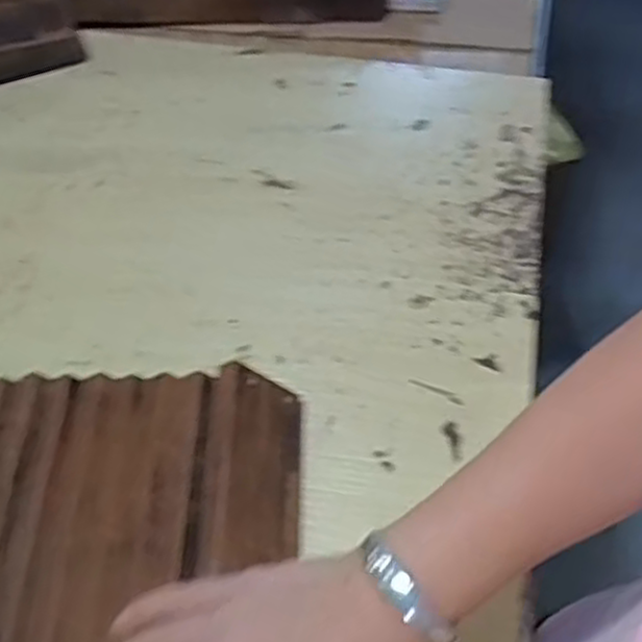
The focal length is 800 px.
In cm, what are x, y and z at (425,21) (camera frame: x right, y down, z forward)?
(10.4, -29.8, 78.3)

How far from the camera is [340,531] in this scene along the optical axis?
47.3 cm

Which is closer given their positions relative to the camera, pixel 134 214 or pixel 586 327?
pixel 134 214

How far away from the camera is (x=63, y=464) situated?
0.451 metres

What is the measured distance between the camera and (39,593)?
16.32 inches

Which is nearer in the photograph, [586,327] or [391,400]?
[391,400]

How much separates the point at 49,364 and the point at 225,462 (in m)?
0.178

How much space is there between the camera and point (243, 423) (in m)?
0.474

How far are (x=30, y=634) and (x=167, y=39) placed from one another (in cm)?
56.2

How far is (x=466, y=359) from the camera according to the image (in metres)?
0.544

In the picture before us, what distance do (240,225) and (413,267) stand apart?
0.140 metres

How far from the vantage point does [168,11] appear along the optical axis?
30.59 inches

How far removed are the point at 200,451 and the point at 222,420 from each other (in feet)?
0.078

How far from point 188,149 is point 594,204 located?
1500 mm

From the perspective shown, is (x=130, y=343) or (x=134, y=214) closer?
(x=130, y=343)

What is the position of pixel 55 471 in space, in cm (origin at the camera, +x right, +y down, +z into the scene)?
(-14.7, 8.4, 44.8)

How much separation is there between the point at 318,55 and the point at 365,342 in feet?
1.076

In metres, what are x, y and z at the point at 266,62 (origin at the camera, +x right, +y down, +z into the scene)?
(-0.051, -0.241, 0.737)

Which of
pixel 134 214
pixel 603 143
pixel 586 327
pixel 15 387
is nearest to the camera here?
pixel 15 387

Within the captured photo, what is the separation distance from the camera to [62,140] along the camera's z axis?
0.682 metres

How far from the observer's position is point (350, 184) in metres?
0.641

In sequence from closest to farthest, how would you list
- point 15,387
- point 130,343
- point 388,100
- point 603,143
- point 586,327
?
point 15,387 → point 130,343 → point 388,100 → point 586,327 → point 603,143

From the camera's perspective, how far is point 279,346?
1.822 ft
